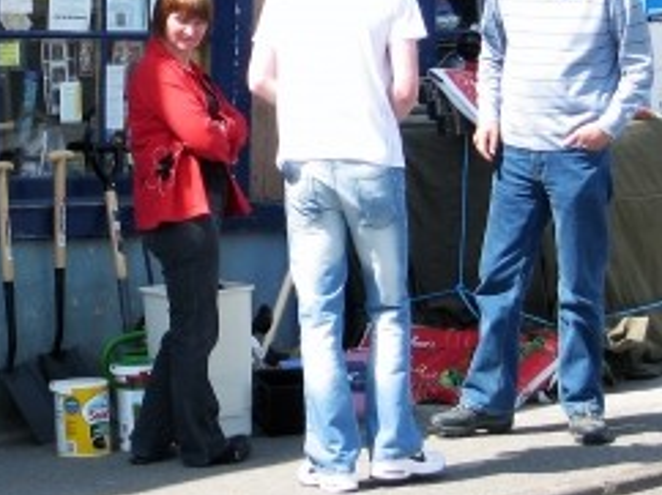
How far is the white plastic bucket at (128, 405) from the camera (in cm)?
978.1
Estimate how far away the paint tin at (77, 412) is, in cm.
980.5
